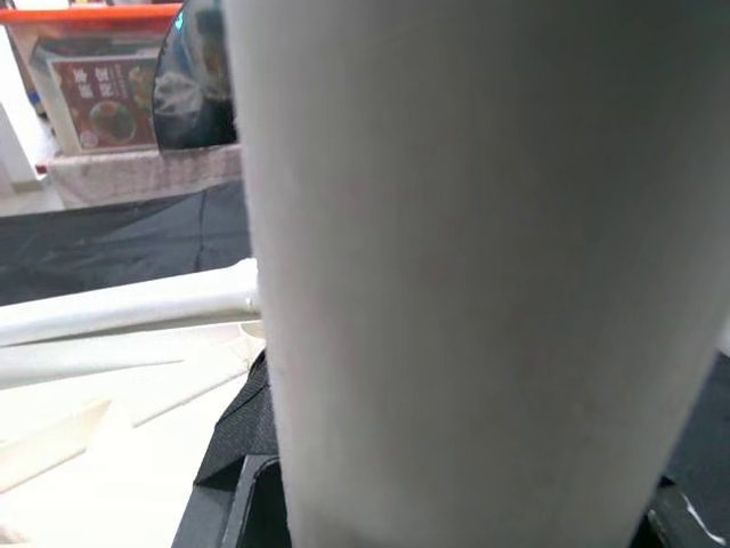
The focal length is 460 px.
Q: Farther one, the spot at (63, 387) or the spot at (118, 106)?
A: The spot at (118, 106)
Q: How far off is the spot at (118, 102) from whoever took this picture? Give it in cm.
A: 93.6 cm
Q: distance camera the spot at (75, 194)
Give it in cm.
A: 96.6 cm
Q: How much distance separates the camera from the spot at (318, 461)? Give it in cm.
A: 6.2 cm
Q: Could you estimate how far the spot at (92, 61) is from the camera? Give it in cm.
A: 89.4 cm
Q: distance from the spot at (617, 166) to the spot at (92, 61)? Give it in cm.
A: 108.8 cm
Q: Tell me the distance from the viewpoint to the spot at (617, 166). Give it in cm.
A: 4.4 cm
